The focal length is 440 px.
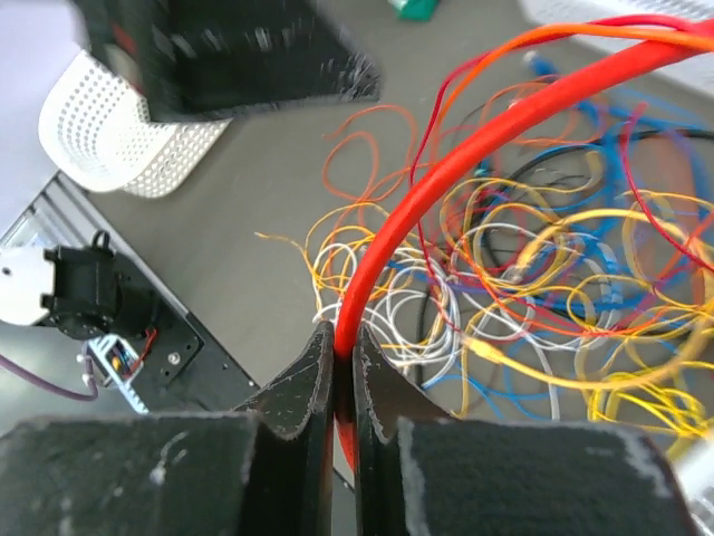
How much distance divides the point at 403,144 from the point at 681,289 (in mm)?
312

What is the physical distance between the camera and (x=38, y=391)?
57.8 centimetres

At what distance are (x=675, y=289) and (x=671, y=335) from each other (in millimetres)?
42

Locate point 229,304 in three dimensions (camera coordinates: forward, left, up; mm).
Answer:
(527, 154, -39)

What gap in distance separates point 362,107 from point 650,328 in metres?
0.393

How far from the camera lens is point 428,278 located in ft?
1.485

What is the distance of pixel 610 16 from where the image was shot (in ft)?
1.260

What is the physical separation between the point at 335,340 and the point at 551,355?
0.343 metres

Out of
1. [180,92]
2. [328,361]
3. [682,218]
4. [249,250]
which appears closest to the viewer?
[328,361]

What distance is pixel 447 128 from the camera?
0.498 m

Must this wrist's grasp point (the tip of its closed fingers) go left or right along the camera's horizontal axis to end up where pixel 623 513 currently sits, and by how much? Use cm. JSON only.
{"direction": "right", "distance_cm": 2.2}

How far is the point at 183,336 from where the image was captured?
0.524 meters

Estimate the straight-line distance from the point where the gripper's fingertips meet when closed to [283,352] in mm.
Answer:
355

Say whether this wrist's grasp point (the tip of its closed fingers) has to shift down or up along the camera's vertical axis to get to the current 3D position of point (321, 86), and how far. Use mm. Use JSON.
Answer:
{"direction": "up", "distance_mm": 86}

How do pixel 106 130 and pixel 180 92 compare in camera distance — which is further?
pixel 106 130

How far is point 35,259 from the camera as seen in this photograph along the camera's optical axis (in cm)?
40.6

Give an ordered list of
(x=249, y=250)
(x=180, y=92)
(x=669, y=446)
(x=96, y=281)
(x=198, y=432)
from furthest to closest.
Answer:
(x=249, y=250) > (x=96, y=281) > (x=669, y=446) > (x=180, y=92) > (x=198, y=432)

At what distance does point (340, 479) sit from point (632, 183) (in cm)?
44.1

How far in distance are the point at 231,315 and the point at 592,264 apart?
39.3cm

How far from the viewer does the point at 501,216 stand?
17.68 inches

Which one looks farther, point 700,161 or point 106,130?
point 106,130

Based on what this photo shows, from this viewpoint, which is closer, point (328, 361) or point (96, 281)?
point (328, 361)

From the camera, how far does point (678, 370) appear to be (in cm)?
36.8

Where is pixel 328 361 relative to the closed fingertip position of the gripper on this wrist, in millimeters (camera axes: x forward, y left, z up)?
(-43, 3, -2)

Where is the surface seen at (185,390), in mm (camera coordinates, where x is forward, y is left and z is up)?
(510, 200, -139)

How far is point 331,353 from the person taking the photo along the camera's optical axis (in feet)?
0.370

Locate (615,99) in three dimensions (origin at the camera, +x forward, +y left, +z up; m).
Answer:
(0.447, -0.267, 0.177)
